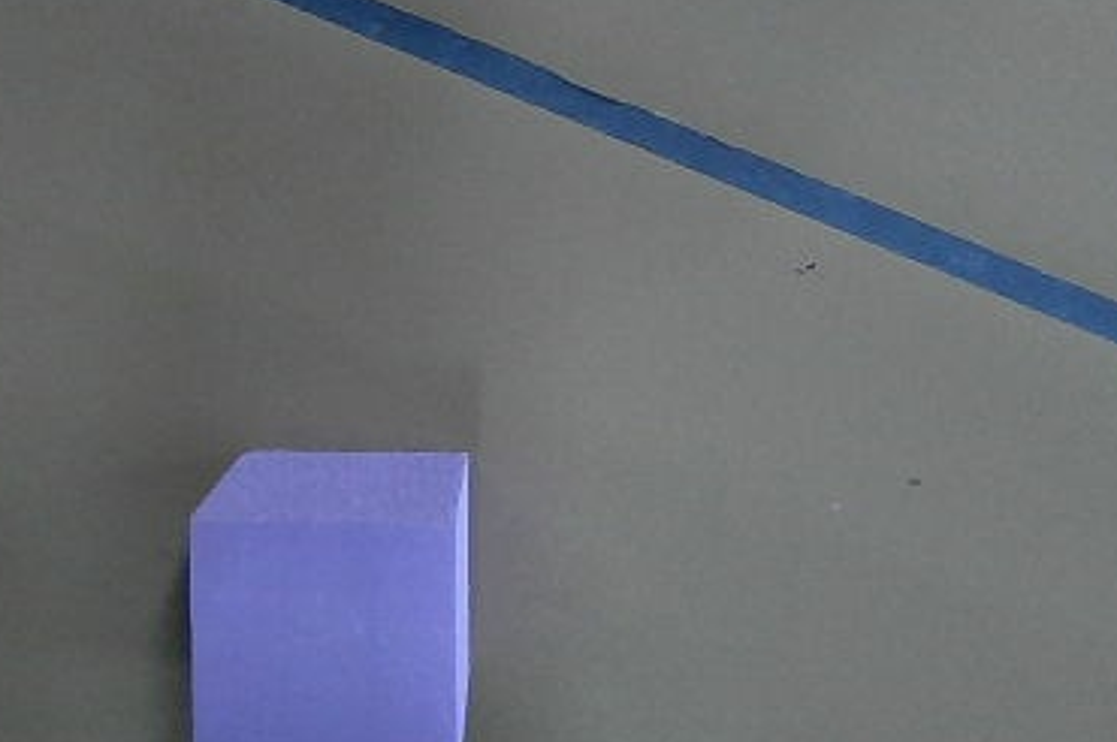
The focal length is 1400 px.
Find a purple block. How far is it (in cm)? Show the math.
Pixel: (330, 556)
Edge pixels: (191, 615), (466, 615)
Apparent span = 466 - 191 = 275 px
True span: about 6.1 cm
Distance = focal length * true span / apparent span = 1400 * 6.1 / 275 = 31.1 cm
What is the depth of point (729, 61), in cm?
36.2
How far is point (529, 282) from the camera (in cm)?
36.7
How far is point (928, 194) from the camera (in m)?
0.365
